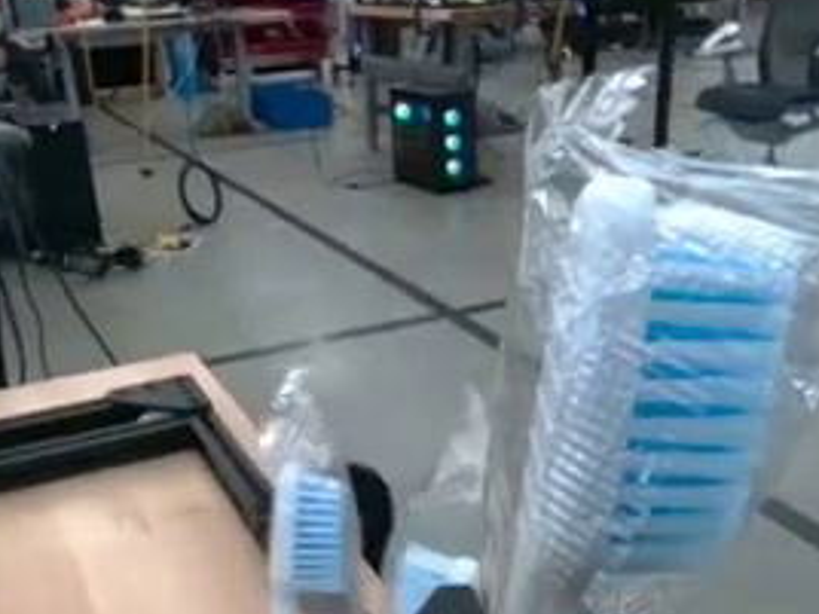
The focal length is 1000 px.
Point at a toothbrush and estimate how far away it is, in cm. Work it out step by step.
Location: (316, 603)
Edges: (274, 612), (357, 611)
Span in pixels = √((357 - 274)² + (612 - 611)²) = 83 px
Physical span ≈ 1.9 cm
Depth = focal length · physical span / span in pixels = 1000 · 1.9 / 83 = 22.9 cm
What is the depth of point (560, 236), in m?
0.071
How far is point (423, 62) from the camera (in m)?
5.069
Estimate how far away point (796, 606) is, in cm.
186.0
